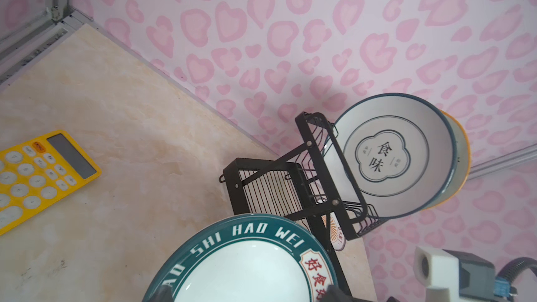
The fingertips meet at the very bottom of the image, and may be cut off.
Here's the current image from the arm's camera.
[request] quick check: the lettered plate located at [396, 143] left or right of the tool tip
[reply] Right.
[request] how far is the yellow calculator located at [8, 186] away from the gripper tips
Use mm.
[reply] 345 millimetres.
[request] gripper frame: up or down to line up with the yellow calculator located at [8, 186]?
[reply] Down.
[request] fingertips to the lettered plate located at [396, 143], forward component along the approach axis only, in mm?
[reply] 275 millimetres.
